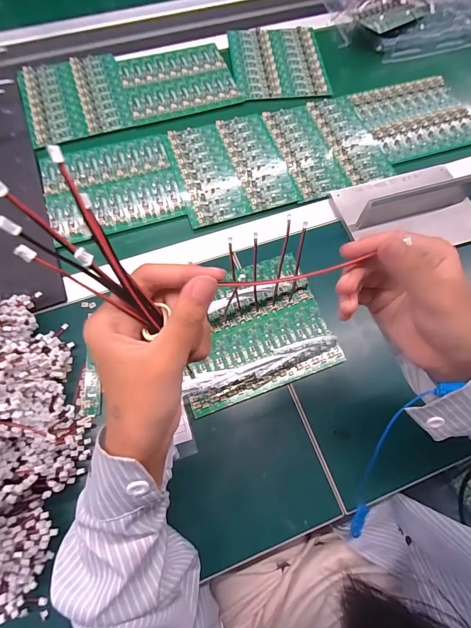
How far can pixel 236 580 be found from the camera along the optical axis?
0.430m

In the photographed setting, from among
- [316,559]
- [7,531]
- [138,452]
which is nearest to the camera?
[138,452]

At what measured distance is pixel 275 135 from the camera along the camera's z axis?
55.2 centimetres

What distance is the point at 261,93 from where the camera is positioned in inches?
23.20

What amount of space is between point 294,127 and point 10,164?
1.512ft

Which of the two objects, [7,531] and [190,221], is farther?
[190,221]

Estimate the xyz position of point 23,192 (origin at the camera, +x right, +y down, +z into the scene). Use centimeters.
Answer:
(-31.7, -18.1, 49.6)

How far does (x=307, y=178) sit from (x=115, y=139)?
0.318m

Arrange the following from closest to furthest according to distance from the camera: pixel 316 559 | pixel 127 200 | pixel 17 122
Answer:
pixel 316 559 < pixel 127 200 < pixel 17 122

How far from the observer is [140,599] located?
0.245 metres

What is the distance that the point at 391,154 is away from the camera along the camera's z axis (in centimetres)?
54.2

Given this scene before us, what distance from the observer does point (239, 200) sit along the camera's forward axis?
19.88 inches

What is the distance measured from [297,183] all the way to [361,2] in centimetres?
39.4

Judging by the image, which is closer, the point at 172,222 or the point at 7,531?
the point at 7,531

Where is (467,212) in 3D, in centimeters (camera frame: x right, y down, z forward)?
(33.8, -14.7, 48.5)

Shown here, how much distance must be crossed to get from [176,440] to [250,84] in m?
0.602

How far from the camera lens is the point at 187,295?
174 millimetres

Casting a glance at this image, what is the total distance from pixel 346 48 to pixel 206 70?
0.292 meters

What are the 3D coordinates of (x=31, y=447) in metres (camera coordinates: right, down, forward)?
(-0.206, 0.135, 0.334)

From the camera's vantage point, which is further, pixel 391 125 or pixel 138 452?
pixel 391 125

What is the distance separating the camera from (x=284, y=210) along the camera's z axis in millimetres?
504

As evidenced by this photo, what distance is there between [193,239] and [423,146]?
0.413 meters

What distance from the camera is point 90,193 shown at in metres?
0.502
